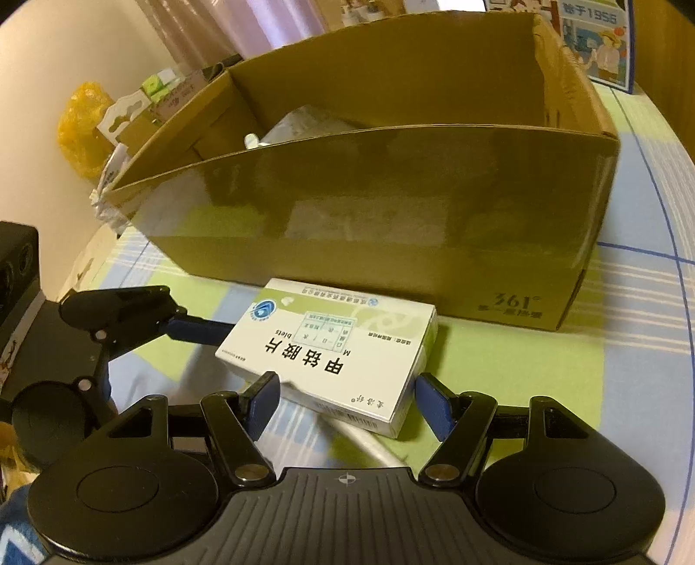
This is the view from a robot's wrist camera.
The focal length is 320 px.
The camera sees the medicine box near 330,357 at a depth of 6.7 inches.
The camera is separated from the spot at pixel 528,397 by 5.9 inches.
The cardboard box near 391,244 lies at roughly 5.9 inches from the camera.
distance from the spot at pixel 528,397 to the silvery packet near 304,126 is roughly 11.2 inches
